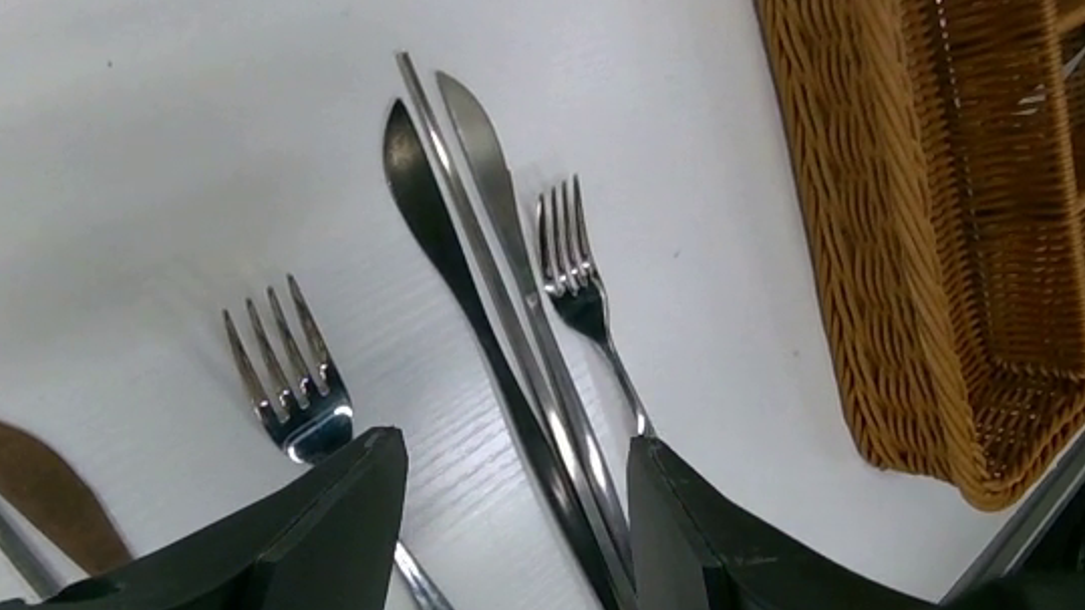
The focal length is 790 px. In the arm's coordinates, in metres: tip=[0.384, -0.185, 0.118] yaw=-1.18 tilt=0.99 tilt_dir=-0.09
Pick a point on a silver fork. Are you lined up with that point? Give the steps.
Silver fork: pixel (306, 419)
Going straight down, the gripper lands at: (325, 403)
Offset right in the picture ≈ -0.005 m
Offset up in the picture ≈ -0.004 m
Picture right, in the arm's axes = (cos(yaw), sin(yaw)) = (cos(-1.18), sin(-1.18)) = (0.381, -0.925)
Picture up, in the arm's axes = (-sin(yaw), cos(yaw)) = (0.925, 0.381)
Move = offset right · picture right + offset up · picture up = -0.005 · (0.381, -0.925) + (-0.004) · (0.925, 0.381) = (-0.006, 0.003) m
Goal = tip + move = (0.384, -0.185) + (-0.006, 0.003) = (0.378, -0.182) m
Length of the move = √((-0.006)² + 0.003²) = 0.007 m
Lined up (within 0.02 m)? 0.007 < 0.02, so yes
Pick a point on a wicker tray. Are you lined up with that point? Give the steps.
Wicker tray: pixel (995, 214)
Going straight down, the gripper lands at: (325, 403)
Offset right in the picture ≈ 0.337 m
Offset up in the picture ≈ 0.081 m
Picture right, in the arm's axes = (cos(yaw), sin(yaw)) = (cos(-1.18), sin(-1.18)) = (0.381, -0.925)
Picture up, in the arm's axes = (-sin(yaw), cos(yaw)) = (0.925, 0.381)
Move = offset right · picture right + offset up · picture up = 0.337 · (0.381, -0.925) + 0.081 · (0.925, 0.381) = (0.203, -0.281) m
Goal = tip + move = (0.384, -0.185) + (0.203, -0.281) = (0.587, -0.466) m
Length of the move = √(0.203² + (-0.281)²) = 0.347 m
Lined up (within 0.02 m)? 0.347 ≥ 0.02, so no
